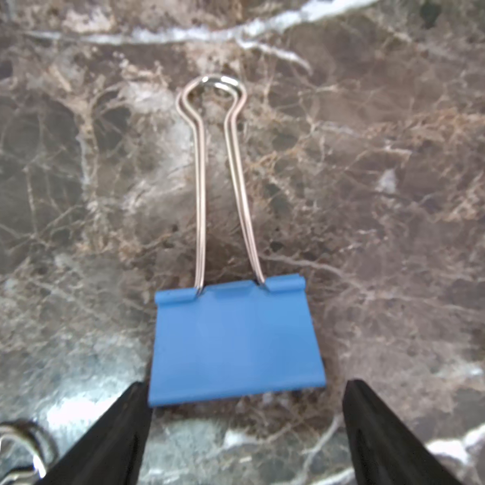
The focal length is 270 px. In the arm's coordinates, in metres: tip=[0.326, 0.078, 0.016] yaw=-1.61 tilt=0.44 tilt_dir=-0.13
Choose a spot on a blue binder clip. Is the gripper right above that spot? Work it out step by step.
Blue binder clip: at (235, 344)
Where the gripper would land: (244, 388)
Offset right in the image ~ -0.004 m
Offset up in the image ~ 0.023 m
Image right, in the arm's axes = (cos(yaw), sin(yaw)) = (cos(-1.61), sin(-1.61)) = (-0.039, -0.999)
Image up, in the arm's axes = (-sin(yaw), cos(yaw)) = (0.999, -0.039)
Move = offset right * image right + offset up * image up = -0.004 * (-0.039, -0.999) + 0.023 * (0.999, -0.039) = (0.023, 0.003) m
New position = tip + move = (0.326, 0.078) + (0.023, 0.003) = (0.349, 0.081) m
Length of the move = sqrt(0.023**2 + 0.003**2) = 0.023 m
Lined up (within 0.02 m)? 0.023 >= 0.02, so no
